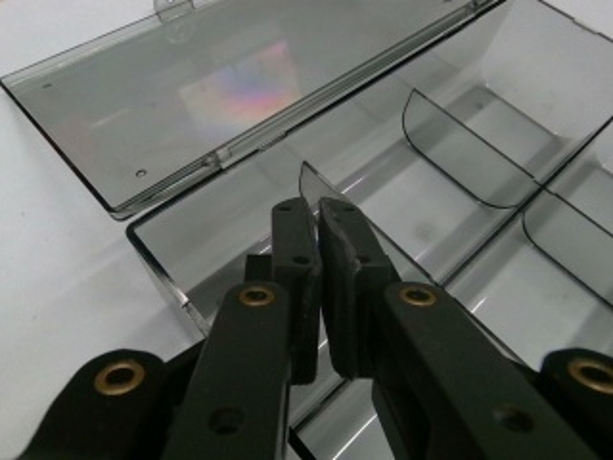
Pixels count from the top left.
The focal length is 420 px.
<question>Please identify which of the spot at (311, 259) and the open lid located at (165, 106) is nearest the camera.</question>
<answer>The spot at (311, 259), it seems.</answer>
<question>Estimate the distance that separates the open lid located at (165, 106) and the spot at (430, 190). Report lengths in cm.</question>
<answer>Just about 11.8 centimetres.</answer>
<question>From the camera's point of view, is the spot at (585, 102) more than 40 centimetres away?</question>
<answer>Nope.</answer>
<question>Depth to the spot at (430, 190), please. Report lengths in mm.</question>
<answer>I'd say 170 millimetres.</answer>
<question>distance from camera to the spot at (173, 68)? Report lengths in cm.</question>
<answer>Its depth is about 19.1 centimetres.</answer>
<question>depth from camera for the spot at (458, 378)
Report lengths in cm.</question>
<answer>It's about 5.6 centimetres away.</answer>
